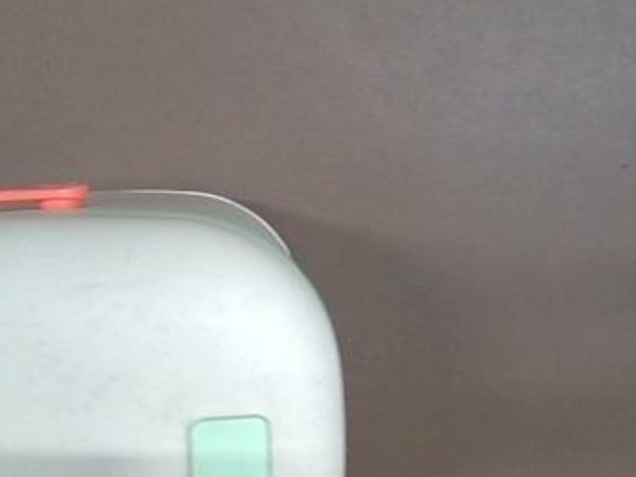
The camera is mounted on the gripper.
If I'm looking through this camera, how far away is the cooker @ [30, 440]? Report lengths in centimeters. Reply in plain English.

Relative to the camera, the cooker @ [30, 440] sits at a depth of 21.0 cm.

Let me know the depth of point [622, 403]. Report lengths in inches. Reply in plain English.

The z-distance from the camera to point [622, 403] is 16.9 in.

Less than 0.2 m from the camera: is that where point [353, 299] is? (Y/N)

N

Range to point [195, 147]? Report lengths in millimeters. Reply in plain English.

The range from the camera to point [195, 147] is 384 mm.

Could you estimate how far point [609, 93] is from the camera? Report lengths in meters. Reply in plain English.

The depth of point [609, 93] is 0.403 m.

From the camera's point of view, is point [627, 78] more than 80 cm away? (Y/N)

N

